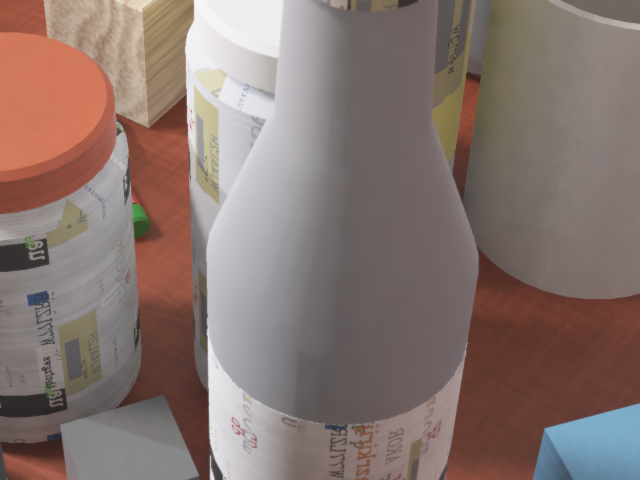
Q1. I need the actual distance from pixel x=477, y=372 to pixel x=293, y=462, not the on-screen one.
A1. 16.2 cm

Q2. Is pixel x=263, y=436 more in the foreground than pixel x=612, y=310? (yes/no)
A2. yes

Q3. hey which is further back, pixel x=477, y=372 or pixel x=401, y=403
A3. pixel x=477, y=372

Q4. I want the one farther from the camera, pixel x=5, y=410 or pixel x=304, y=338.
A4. pixel x=5, y=410

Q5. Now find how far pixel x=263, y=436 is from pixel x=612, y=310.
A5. 20.8 cm

